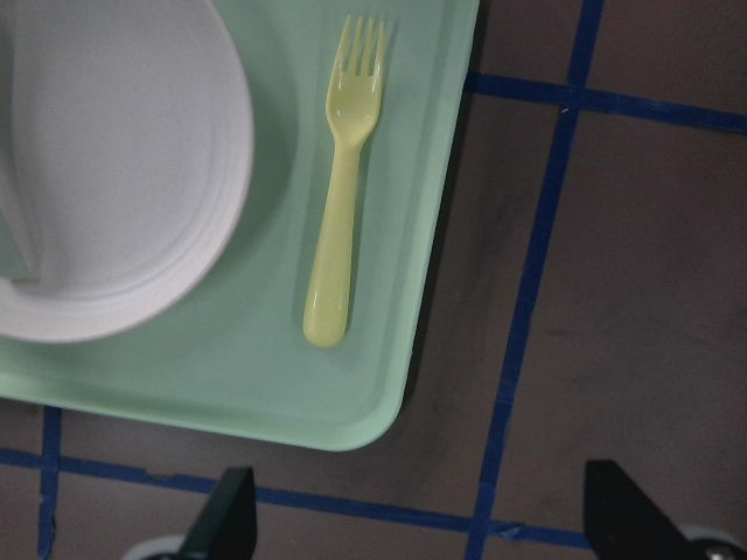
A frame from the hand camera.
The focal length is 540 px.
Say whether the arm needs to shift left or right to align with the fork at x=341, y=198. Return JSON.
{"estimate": "left"}

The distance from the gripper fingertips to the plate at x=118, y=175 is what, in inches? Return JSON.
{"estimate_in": 8.1}

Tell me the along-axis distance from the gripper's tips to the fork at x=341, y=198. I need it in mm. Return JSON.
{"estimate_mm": 111}

